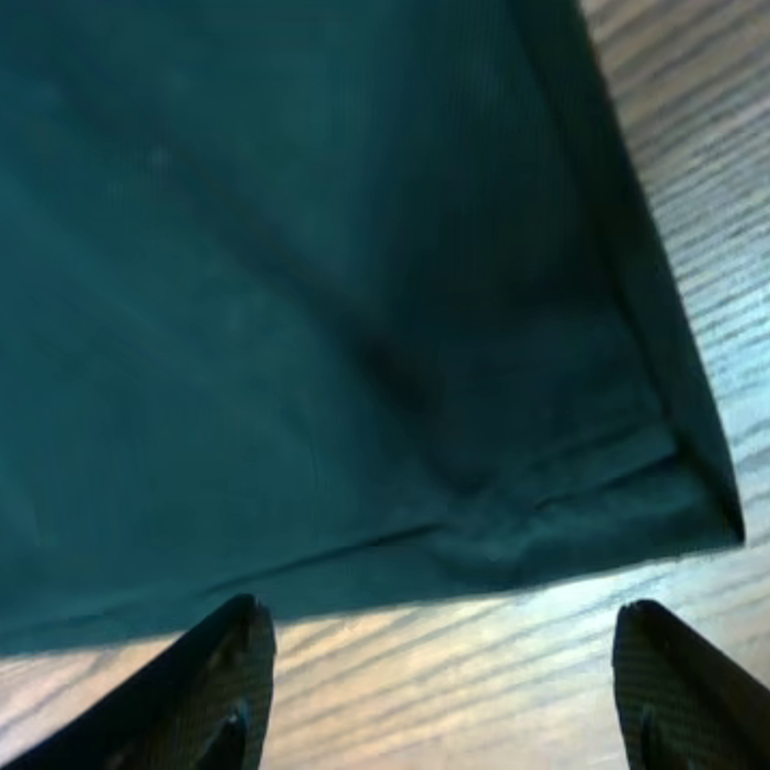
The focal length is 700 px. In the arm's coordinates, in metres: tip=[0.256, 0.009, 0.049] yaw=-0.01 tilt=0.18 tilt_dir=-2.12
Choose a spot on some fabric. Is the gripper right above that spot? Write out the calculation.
Fabric: pixel (224, 332)
Where the gripper would land: (469, 392)
Gap right in the picture ≈ -0.051 m
Gap up in the picture ≈ 0.010 m
Picture right, in the arm's axes = (cos(yaw), sin(yaw)) = (cos(-0.01), sin(-0.01)) = (1.000, -0.010)
Picture up, in the arm's axes = (-sin(yaw), cos(yaw)) = (0.010, 1.000)
Move = gap right * picture right + gap up * picture up = -0.051 * (1.000, -0.010) + 0.010 * (0.010, 1.000) = (-0.051, 0.011) m
Target = tip + move = (0.256, 0.009) + (-0.051, 0.011) = (0.205, 0.020) m
Distance to move = sqrt((-0.051)^2 + 0.011^2) = 0.052 m
Lined up (within 0.02 m)? 0.052 >= 0.02, so no
